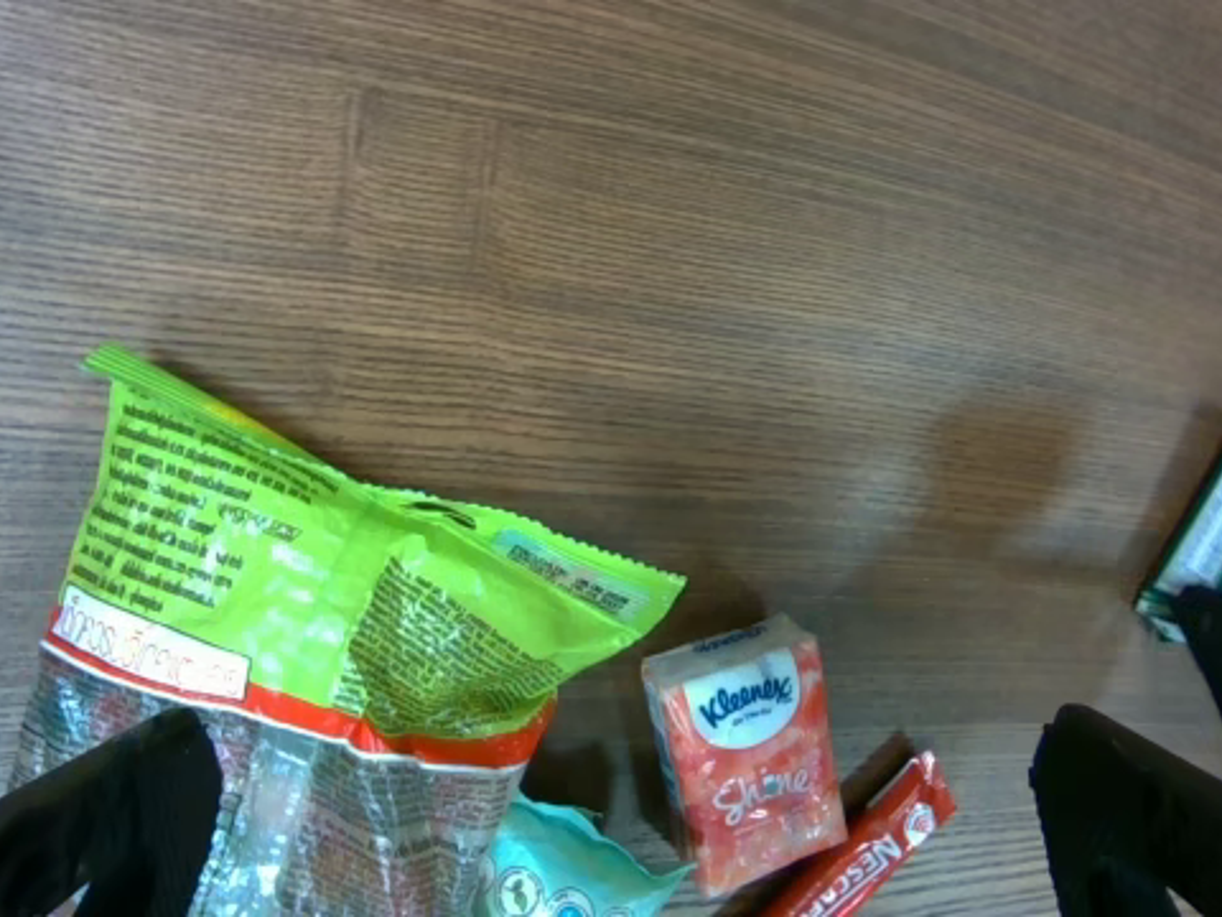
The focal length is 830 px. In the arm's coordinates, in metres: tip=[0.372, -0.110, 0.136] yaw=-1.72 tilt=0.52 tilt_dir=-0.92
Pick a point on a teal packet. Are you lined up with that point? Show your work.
Teal packet: at (558, 874)
Going straight down, the gripper lands at: (457, 562)
Gap right in the picture ~ 0.029 m
Gap up in the picture ~ -0.094 m
Picture right, in the arm's axes = (cos(yaw), sin(yaw)) = (cos(-1.72), sin(-1.72)) = (-0.149, -0.989)
Picture up, in the arm's axes = (-sin(yaw), cos(yaw)) = (0.989, -0.149)
Move = gap right * picture right + gap up * picture up = 0.029 * (-0.149, -0.989) + (-0.094) * (0.989, -0.149) = (-0.097, -0.015) m
Target = tip + move = (0.372, -0.110) + (-0.097, -0.015) = (0.275, -0.125) m
Length of the move = sqrt((-0.097)**2 + (-0.015)**2) = 0.098 m
Lined up (within 0.02 m)? 0.098 >= 0.02, so no
